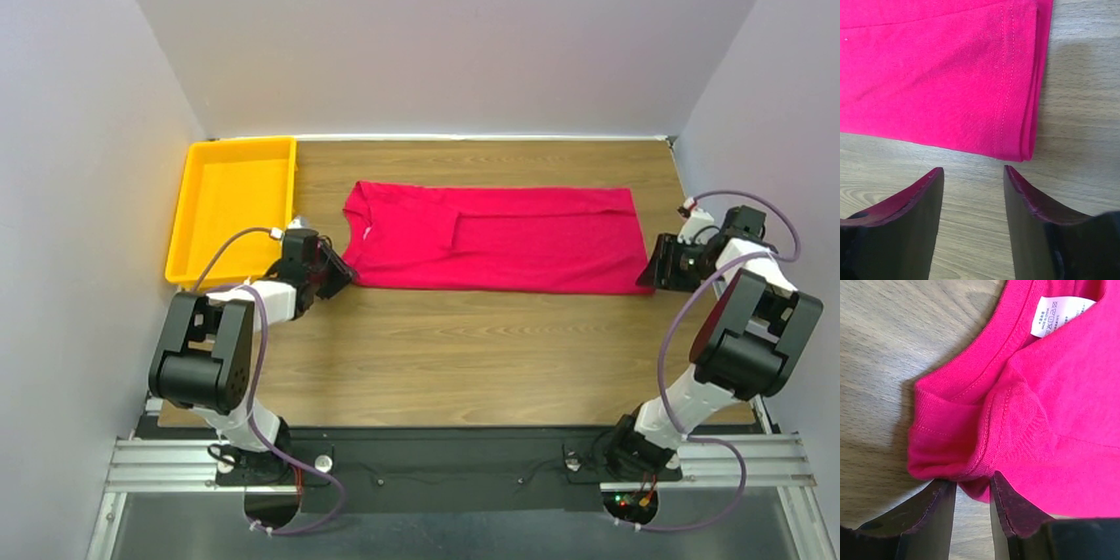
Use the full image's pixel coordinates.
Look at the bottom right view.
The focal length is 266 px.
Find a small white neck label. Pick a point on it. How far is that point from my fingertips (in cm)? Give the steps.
Where the fingertips would meet: at (972, 475), depth ≈ 14.9 cm
Small white neck label: at (1056, 314), depth ≈ 16.6 cm
Forward = object depth − fingertip depth = 16.6 − 14.9 = 1.7 cm
Right of the fingertips ≈ 5.2 cm
Down from the fingertips ≈ -9.9 cm
Straight-line distance = √(forward² + right² + down²) = √(1.7² + 5.2² + (-9.9)²) = 11.3 cm
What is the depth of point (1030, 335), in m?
0.162
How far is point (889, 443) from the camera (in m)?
0.133
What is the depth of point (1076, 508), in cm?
23.9
